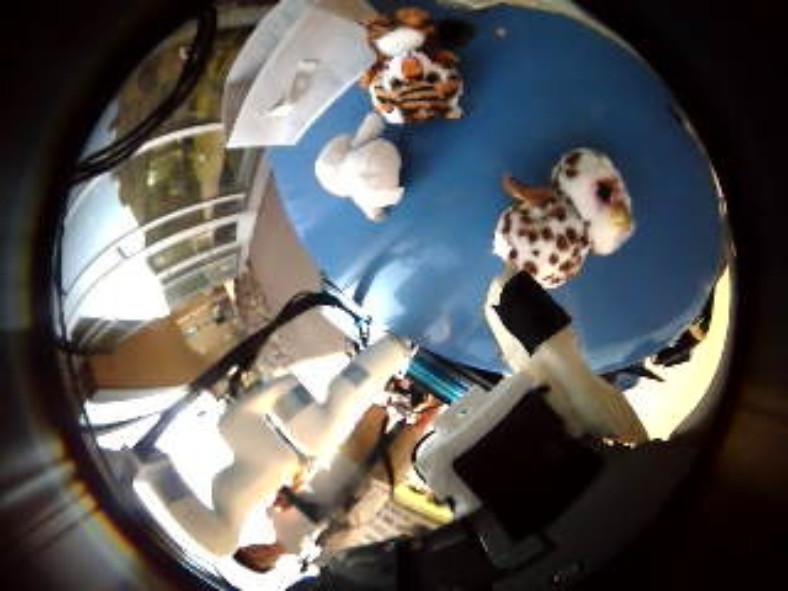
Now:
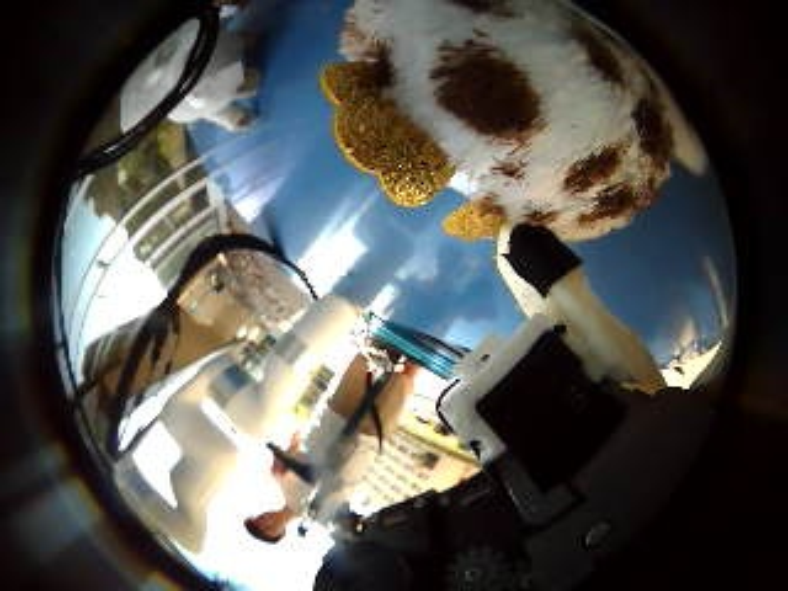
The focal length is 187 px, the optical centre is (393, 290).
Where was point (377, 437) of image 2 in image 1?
[389, 482]
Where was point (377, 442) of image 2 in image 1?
[389, 487]
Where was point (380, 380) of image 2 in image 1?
[392, 430]
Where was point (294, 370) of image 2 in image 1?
[357, 393]
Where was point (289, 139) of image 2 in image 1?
[412, 240]
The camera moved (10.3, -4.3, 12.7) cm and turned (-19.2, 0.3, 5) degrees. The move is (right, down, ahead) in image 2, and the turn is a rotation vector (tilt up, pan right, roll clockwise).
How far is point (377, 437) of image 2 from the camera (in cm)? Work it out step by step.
In image 1: (389, 482)
Lens distortion: too large to triangulate
Depth ~ 67.3 cm
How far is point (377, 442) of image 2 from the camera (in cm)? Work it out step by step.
In image 1: (389, 487)
Lens distortion: too large to triangulate
Depth ~ 65.7 cm
